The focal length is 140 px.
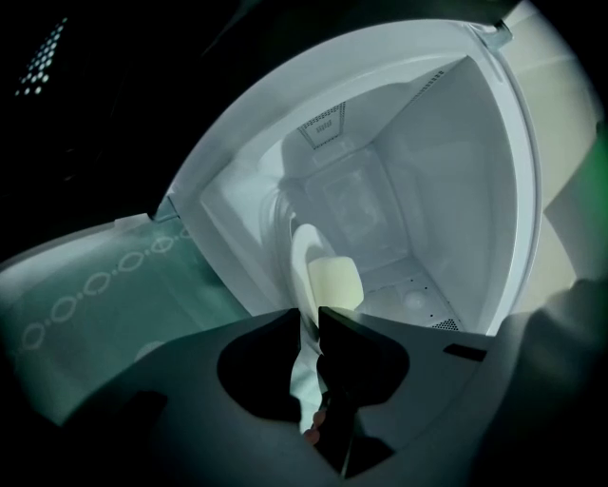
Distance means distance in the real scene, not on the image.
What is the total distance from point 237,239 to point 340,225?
27.7 cm

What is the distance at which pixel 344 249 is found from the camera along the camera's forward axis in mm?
352

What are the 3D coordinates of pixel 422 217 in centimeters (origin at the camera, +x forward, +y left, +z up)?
(21.8, -21.1, 4.3)

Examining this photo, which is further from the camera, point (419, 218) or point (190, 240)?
point (419, 218)

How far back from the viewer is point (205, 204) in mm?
77

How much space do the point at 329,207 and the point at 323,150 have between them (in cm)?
12.5

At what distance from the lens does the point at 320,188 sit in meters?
0.303

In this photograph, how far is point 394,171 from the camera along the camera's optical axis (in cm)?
22.9

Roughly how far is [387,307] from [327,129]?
304 millimetres

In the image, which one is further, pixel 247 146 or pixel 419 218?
pixel 419 218

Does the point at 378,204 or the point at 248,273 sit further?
the point at 378,204

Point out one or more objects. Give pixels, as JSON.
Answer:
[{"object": "open microwave", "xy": [446, 191]}, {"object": "white plate", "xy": [302, 254]}]

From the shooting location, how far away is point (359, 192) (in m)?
0.293

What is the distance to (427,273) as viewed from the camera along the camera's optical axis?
23.7 centimetres

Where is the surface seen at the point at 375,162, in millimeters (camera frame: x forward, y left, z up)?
(251, -140, 158)

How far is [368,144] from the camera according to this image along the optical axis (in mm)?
227

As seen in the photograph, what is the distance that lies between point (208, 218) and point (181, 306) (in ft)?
0.221

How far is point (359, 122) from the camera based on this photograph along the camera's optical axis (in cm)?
15.0
